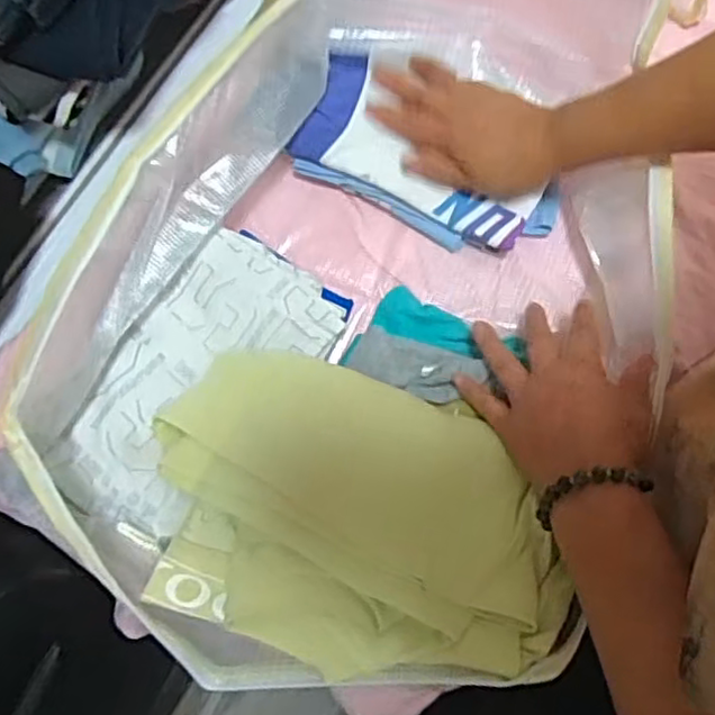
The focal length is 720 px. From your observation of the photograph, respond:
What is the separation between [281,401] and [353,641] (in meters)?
0.153

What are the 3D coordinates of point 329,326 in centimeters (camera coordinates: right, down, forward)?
(-1.7, -2.4, 54.4)

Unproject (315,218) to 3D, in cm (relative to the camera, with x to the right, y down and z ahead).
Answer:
(-3.0, -11.5, 59.6)

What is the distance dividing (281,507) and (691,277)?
0.359 m

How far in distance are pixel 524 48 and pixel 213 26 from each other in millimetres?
295

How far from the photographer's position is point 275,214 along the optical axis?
0.602 m

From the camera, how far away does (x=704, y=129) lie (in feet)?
1.368

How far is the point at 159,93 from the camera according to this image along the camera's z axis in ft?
2.209

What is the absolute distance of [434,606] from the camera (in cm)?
40.7

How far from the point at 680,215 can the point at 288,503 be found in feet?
1.236

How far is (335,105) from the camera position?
571mm

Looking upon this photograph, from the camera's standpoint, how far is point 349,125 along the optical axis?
572mm

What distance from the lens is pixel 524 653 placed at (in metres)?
0.398

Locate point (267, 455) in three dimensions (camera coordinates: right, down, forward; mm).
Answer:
(-52, 59, 459)

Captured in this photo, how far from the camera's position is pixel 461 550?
422mm

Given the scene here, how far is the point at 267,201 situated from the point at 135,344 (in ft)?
0.529

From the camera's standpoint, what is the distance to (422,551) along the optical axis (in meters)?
0.422

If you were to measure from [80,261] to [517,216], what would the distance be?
0.307 m
